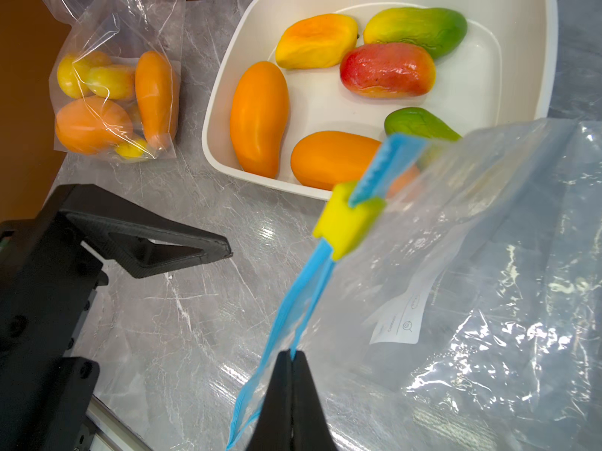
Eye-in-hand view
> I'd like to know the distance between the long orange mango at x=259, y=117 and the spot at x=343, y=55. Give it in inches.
6 inches
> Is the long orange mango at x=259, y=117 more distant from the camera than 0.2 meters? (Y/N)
Y
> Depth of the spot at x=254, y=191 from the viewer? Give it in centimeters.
38 centimeters
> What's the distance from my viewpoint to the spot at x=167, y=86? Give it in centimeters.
41 centimeters
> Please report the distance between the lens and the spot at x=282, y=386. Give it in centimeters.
8 centimeters
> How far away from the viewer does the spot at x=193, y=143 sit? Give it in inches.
17 inches
